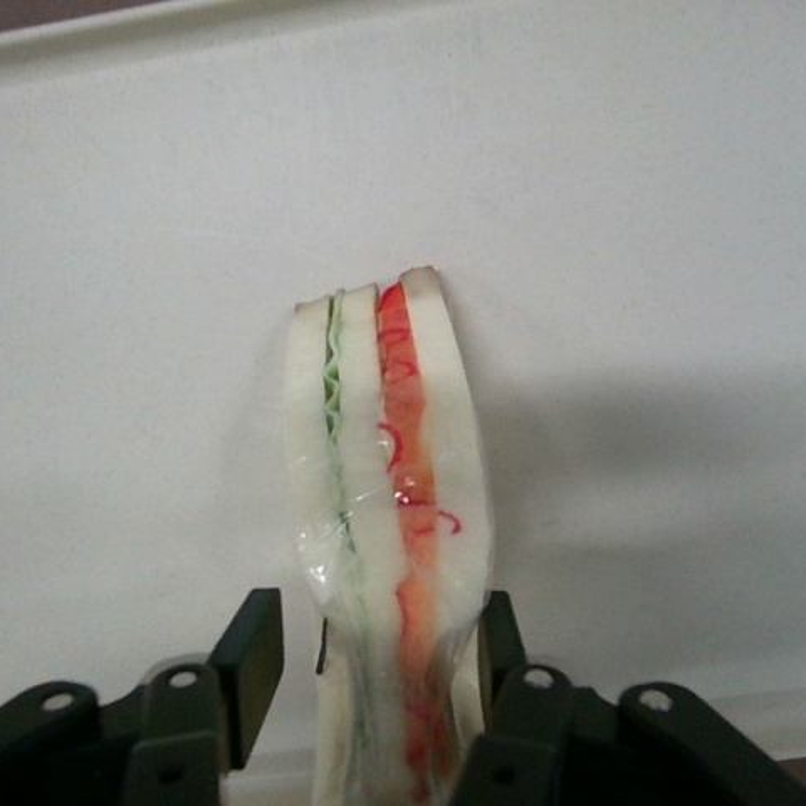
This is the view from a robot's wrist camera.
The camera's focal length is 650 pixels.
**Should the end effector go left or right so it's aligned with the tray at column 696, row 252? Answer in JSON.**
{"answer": "right"}

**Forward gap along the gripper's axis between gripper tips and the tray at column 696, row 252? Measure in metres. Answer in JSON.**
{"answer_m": 0.055}

